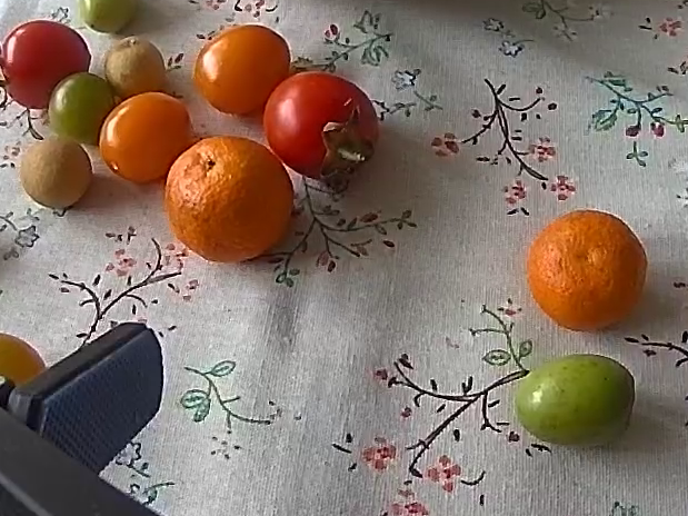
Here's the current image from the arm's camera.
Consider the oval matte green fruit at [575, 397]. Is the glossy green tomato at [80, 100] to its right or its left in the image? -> left
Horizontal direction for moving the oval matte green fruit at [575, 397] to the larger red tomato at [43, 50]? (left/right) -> left
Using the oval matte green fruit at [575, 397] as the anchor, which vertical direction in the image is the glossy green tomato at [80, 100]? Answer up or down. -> up
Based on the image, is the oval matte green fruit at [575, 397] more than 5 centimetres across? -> no
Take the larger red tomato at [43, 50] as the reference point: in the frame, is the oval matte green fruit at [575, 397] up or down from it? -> down
